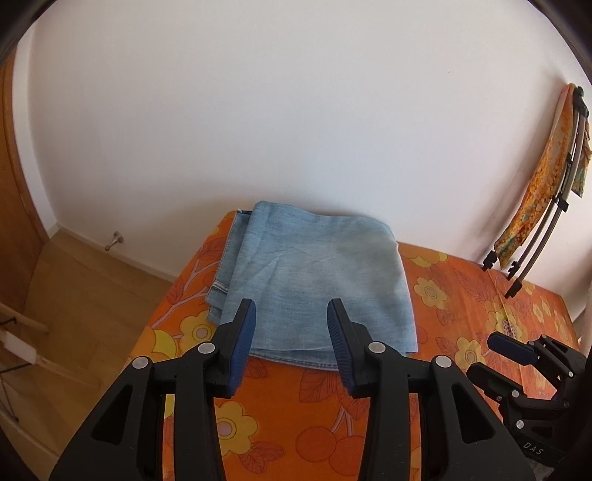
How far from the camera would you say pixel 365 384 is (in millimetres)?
63

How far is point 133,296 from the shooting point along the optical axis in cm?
65.1

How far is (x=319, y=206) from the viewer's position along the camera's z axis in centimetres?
45.3

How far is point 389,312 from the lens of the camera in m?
0.263

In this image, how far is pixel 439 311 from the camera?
30.7 cm

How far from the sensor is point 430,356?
0.248m

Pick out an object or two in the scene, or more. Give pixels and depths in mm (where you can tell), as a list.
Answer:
- plain white wall [296, 111]: 337 mm
- metal door stop [114, 241]: 717 mm
- bed cover [463, 296]: 335 mm
- wooden floor [81, 296]
- rack [548, 222]

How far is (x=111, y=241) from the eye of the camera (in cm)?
73.3

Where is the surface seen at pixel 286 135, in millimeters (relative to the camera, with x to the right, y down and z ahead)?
(-9, -198, 370)

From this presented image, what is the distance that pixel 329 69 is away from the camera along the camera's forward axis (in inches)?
10.88

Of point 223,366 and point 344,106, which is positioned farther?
point 344,106

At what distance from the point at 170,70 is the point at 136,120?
161mm

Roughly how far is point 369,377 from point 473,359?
1.097 ft

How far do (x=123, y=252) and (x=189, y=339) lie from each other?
78.0 centimetres

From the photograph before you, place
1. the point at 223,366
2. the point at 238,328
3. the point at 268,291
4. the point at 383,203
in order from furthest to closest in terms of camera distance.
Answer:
the point at 383,203 → the point at 268,291 → the point at 238,328 → the point at 223,366

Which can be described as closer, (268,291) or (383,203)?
(268,291)

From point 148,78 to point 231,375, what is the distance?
1.831 feet

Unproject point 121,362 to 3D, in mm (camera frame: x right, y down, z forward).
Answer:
(-512, 345, 473)
